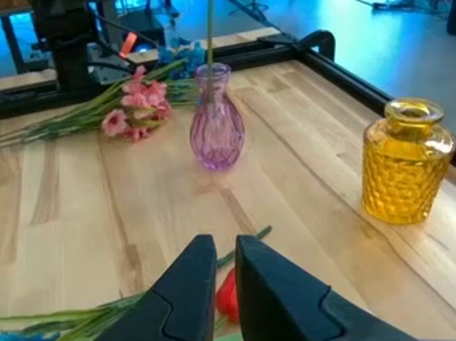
[request] If a strip of tape covers one side edge of the picture far enough to hide the yellow vase at pixel (409,145) but not the red flower at pixel (225,298), which edge is it on: right or left? Answer in JSON.
[reply] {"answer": "right"}
[request] Is the strip of image to the left of the yellow vase at pixel (409,145) wider than the strip to its right? Answer in JSON.
[reply] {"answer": "yes"}
